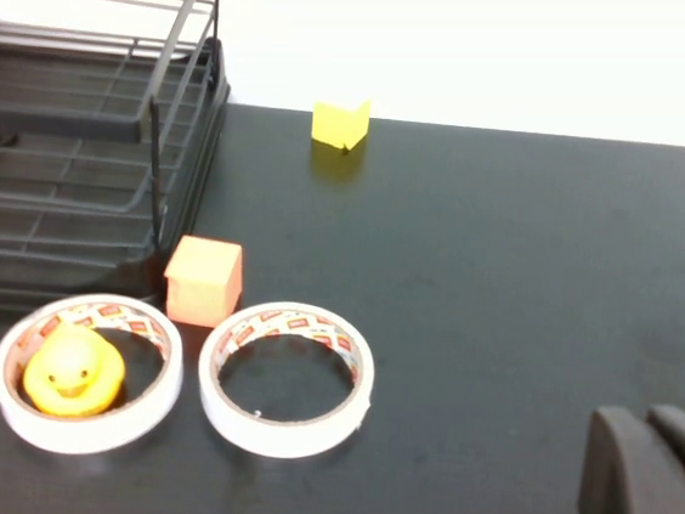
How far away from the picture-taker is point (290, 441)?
1.216 feet

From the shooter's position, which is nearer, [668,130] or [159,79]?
[159,79]

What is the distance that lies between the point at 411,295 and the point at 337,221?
8.7cm

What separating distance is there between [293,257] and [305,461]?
0.159 meters

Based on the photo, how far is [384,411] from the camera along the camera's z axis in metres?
0.406

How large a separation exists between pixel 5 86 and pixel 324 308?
330mm

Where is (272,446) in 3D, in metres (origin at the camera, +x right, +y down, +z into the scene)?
(-0.035, 0.096, 0.371)

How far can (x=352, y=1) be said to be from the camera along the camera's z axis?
61.8 centimetres

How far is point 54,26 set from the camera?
0.640 m

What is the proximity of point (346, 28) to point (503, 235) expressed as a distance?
0.231 meters

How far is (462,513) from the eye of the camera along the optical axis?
14.32 inches

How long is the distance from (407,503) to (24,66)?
0.476 meters

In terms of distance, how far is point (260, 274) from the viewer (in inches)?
18.83

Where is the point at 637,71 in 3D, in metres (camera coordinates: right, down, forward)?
(0.260, -0.164, 0.656)

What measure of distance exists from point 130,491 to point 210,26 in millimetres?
403

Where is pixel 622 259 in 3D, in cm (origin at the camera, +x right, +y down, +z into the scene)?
(20.4, 0.2, 54.0)

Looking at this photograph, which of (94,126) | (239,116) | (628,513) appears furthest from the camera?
(239,116)

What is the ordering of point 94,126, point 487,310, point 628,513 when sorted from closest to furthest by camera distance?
point 628,513
point 94,126
point 487,310

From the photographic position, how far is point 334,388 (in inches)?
16.24

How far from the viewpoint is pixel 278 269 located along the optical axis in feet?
1.590

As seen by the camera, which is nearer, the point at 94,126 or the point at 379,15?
the point at 94,126

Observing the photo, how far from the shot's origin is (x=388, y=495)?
366 millimetres

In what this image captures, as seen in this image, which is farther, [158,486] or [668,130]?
[668,130]
